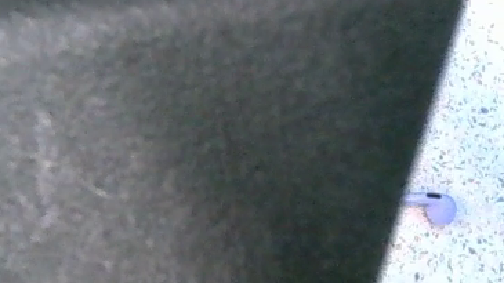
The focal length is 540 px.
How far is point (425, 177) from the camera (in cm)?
29.6
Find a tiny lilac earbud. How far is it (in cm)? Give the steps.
Pixel: (439, 205)
Edges: (415, 192), (453, 219)
Apparent size = sqrt((453 - 415)^2 + (219 - 192)^2) = 47 px
Real size: about 2.5 cm
Depth = focal length * real size / apparent size = 540 * 2.5 / 47 = 28.7 cm
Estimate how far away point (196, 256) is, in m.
0.045
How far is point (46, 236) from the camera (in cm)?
4.2
